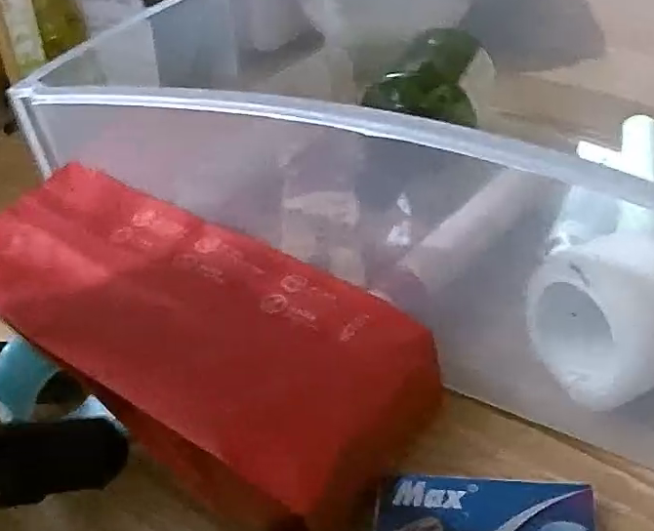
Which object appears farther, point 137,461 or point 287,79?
point 287,79

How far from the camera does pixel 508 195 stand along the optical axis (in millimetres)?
98

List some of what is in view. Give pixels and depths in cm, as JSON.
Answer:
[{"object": "light-blue tape roll", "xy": [20, 379], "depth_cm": 13.0}, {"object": "red packet", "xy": [205, 321], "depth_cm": 12.9}, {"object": "white tape roll", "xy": [606, 321], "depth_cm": 10.2}]

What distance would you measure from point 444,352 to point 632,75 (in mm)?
151

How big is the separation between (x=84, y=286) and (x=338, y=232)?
2.47 inches

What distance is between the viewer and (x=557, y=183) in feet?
0.294

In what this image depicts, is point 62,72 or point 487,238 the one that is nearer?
point 487,238

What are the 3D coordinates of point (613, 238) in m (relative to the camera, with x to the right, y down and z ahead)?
(0.045, -0.006, 0.090)

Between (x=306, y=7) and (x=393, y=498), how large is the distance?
22.3 centimetres

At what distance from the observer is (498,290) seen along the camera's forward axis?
115 mm

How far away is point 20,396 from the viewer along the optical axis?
13.0cm

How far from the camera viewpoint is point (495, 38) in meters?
0.238

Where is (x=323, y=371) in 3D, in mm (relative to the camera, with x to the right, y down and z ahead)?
(-1, 21, 120)

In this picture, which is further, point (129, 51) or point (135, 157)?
point (129, 51)

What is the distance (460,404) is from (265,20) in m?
0.184

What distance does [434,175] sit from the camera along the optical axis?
104mm

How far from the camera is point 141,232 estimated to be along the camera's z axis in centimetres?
15.3

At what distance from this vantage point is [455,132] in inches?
3.90
